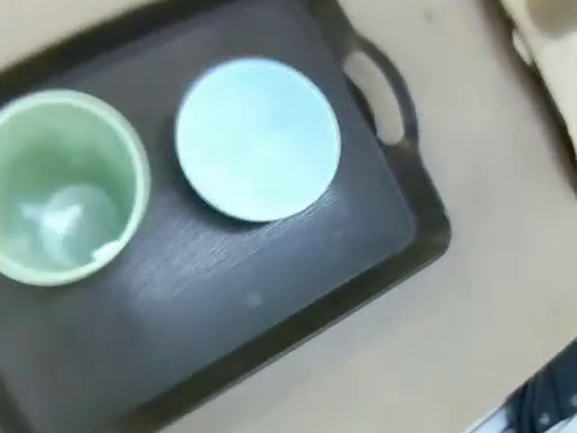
If the left arm grips the dark tray located at (95, 362) across its width and the right arm grips the light blue bowl located at (256, 130) the same way, which arm's gripper is open wider, left arm or right arm?
(A) right arm (B) left arm
B
If you stood in front of the camera facing into its lens, which hand would be on the side of the green cup: left or right?
(A) right (B) left
A
If the dark tray located at (95, 362) were tagged 'large' and the light blue bowl located at (256, 130) tagged 'small', would the tags be wrong?
(A) no (B) yes
A
